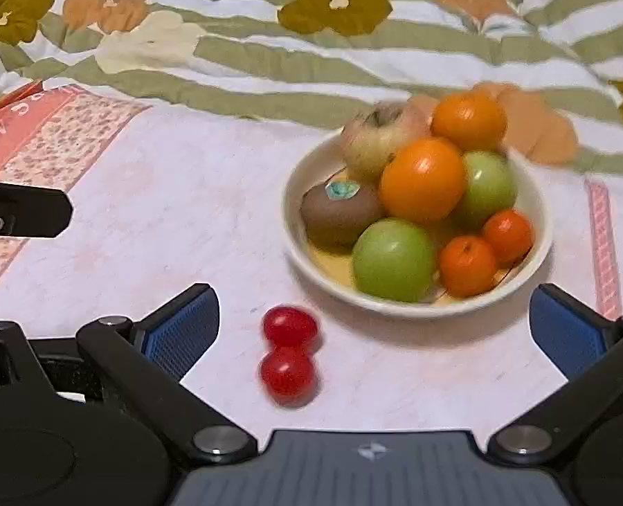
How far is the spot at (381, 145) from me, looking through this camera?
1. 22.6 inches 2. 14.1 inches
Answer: 2.
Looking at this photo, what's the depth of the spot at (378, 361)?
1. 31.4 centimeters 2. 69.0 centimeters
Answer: 1.
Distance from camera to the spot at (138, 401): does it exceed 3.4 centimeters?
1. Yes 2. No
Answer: 1.
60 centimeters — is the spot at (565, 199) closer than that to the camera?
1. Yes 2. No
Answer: 1.
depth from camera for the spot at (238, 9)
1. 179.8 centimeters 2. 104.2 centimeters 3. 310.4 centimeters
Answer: 2.
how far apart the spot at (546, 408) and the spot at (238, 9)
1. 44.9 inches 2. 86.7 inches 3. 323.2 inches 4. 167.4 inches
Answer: 1.
